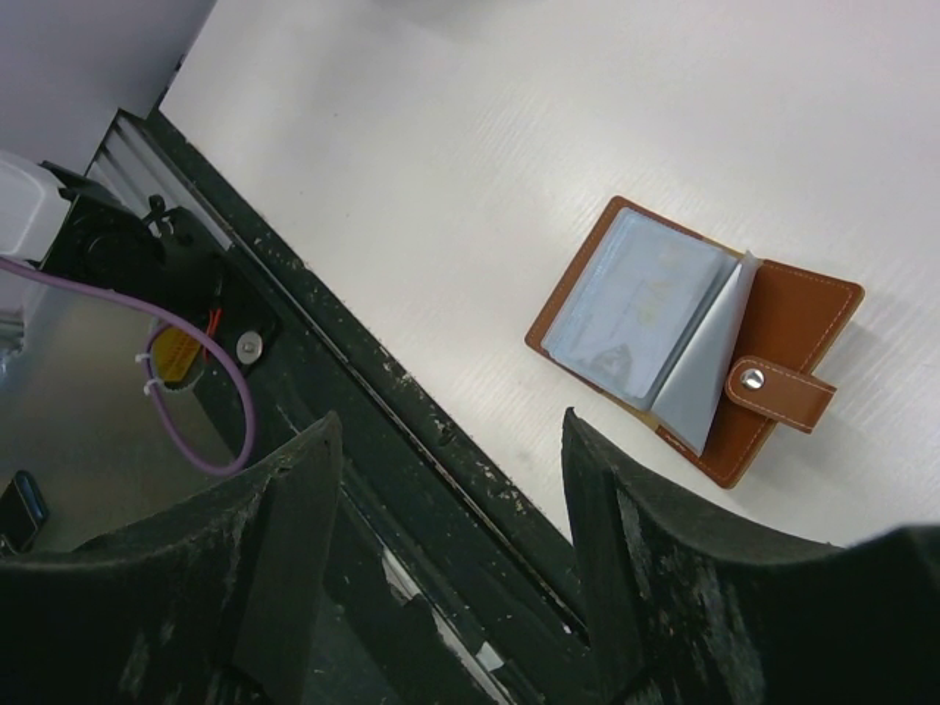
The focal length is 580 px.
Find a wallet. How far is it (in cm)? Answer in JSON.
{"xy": [798, 309], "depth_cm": 25.2}
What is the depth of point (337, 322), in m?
0.446
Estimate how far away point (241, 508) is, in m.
0.089
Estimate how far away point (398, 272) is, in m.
0.419
